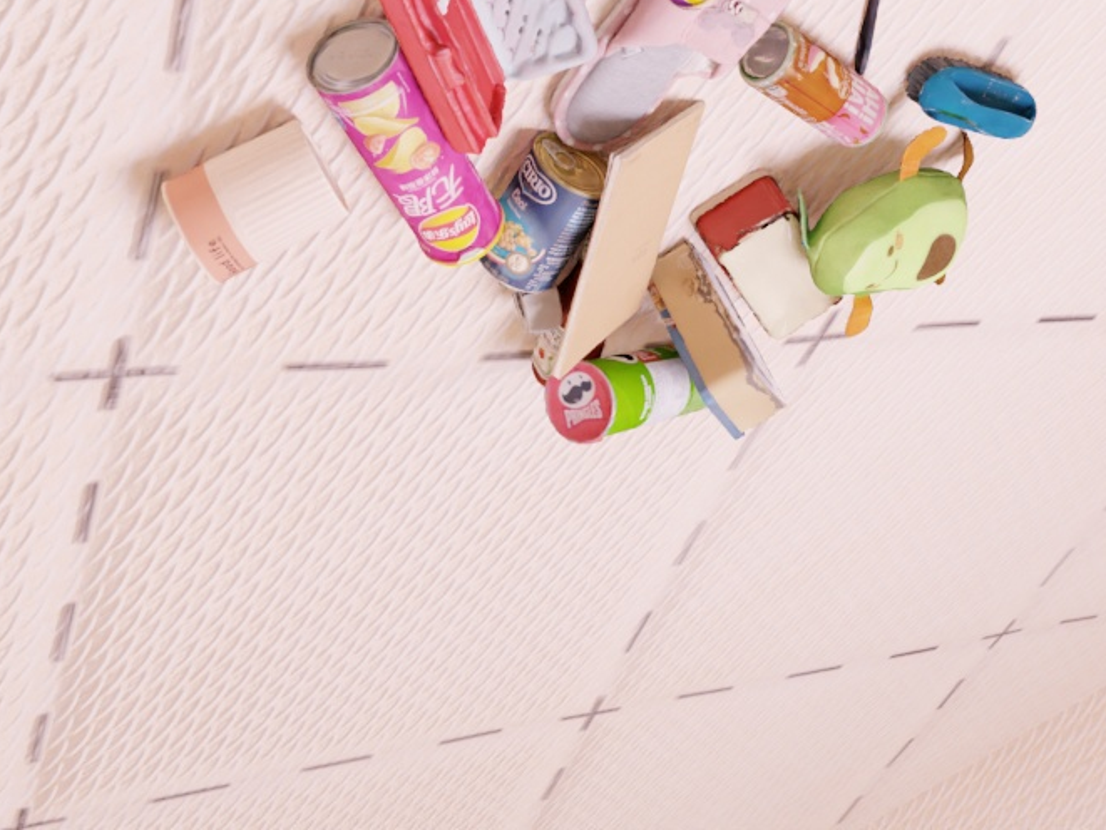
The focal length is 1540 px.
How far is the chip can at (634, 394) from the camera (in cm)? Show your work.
Edges: (547, 415), (689, 370)
Actual span across the view ≈ 13.4 cm
Span in pixels = sqrt((689 - 547)^2 + (415 - 370)^2) = 149 px
Distance = focal length * actual span / span in pixels = 1540 * 13.4 / 149 = 138.5 cm
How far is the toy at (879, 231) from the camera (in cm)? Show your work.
Edges: (811, 276), (972, 153)
Actual span across the view ≈ 18.1 cm
Span in pixels = sqrt((972 - 811)^2 + (276 - 153)^2) = 203 px
Distance = focal length * actual span / span in pixels = 1540 * 18.1 / 203 = 137.3 cm
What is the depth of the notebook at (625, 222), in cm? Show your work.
Edges: (664, 107), (585, 356)
Actual span across the view ≈ 21.3 cm
Span in pixels = sqrt((664 - 585)^2 + (356 - 107)^2) = 261 px
Distance = focal length * actual span / span in pixels = 1540 * 21.3 / 261 = 125.7 cm
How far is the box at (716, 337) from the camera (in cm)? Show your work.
Edges: (662, 251), (756, 427)
Actual span across the view ≈ 17.5 cm
Span in pixels = sqrt((756 - 662)^2 + (427 - 251)^2) = 200 px
Distance = focal length * actual span / span in pixels = 1540 * 17.5 / 200 = 134.8 cm
